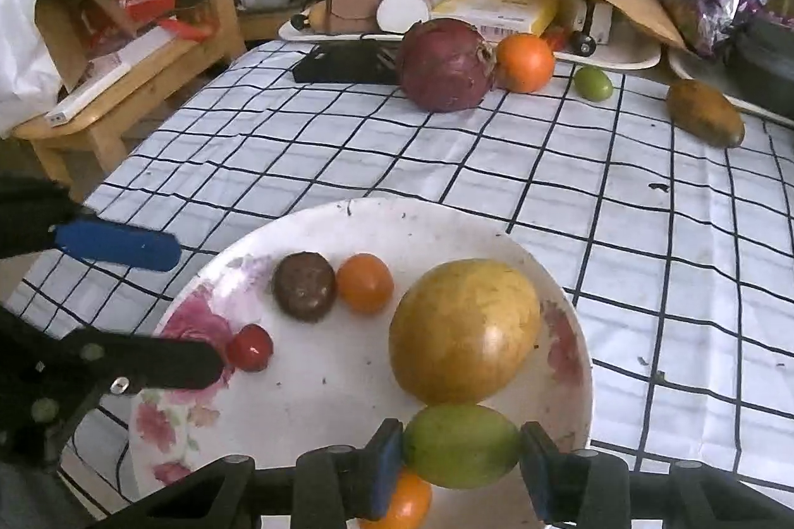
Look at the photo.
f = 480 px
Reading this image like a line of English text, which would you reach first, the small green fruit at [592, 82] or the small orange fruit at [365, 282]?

The small orange fruit.

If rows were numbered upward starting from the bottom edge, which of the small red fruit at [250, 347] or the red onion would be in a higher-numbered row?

The red onion.

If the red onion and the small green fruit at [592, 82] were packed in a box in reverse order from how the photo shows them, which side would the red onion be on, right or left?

Right.

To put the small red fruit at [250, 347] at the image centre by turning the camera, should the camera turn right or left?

Left.

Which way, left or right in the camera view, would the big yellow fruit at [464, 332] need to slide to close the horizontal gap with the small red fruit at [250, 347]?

Left.

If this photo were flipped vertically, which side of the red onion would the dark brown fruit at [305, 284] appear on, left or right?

Left.

